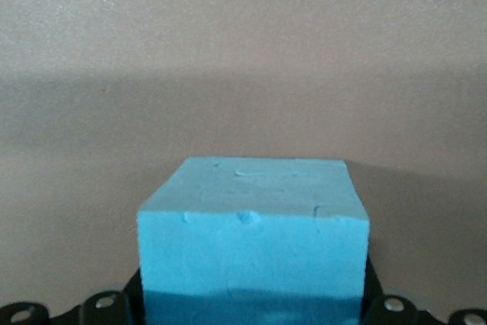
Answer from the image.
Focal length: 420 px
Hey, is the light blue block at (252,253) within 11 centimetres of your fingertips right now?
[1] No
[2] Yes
[2]
